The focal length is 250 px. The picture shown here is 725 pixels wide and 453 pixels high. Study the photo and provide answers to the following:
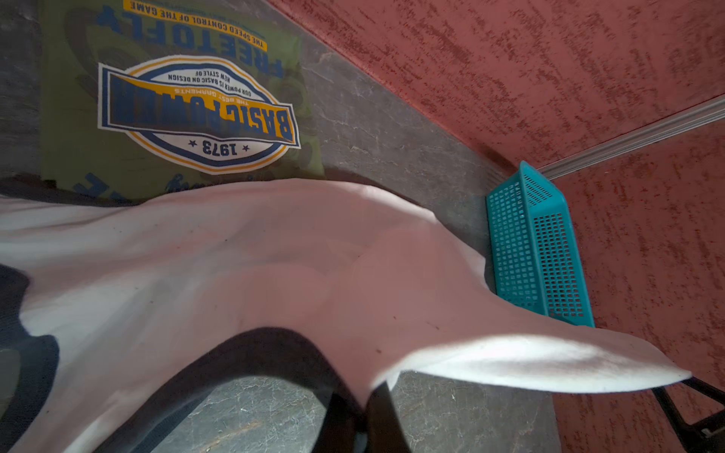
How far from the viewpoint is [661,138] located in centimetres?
60.1

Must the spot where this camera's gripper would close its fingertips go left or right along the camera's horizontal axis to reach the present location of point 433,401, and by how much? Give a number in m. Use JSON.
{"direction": "right", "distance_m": 0.115}

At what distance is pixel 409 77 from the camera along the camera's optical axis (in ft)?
1.73

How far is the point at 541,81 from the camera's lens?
0.51 m

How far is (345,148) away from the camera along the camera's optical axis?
414 mm

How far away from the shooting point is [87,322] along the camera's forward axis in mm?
165

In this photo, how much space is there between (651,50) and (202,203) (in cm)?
74.0

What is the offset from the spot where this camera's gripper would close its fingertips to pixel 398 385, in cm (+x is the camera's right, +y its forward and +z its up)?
(5.6, 26.9, -16.4)

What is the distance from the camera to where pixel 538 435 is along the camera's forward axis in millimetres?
535

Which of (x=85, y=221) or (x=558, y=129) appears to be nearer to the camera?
(x=85, y=221)

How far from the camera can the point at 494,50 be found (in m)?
0.46

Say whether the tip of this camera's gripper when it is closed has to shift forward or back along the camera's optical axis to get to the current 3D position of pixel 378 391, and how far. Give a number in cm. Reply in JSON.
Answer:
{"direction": "back", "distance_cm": 2.0}

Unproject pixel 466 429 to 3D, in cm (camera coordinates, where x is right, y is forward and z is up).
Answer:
(17.6, 41.9, -31.6)

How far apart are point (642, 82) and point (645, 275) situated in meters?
0.39

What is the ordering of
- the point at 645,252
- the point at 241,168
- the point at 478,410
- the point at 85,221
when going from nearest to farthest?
the point at 85,221
the point at 241,168
the point at 478,410
the point at 645,252

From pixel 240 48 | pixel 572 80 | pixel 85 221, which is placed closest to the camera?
pixel 85 221

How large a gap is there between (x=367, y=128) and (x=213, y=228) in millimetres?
321

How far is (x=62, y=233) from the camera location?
175 millimetres

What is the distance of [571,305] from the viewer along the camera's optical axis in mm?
625

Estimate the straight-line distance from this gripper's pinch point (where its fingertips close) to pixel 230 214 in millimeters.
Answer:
188

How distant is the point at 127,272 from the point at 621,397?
35.32 inches

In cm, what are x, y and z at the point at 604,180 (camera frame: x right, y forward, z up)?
(64.8, 67.4, 10.9)

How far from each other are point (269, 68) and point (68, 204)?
0.806 ft

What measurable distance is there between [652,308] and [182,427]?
0.86 m

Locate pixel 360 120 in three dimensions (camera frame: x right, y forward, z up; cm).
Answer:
(0.0, 44.9, 17.2)

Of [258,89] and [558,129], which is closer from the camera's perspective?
[258,89]

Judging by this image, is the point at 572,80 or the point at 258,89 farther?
the point at 572,80
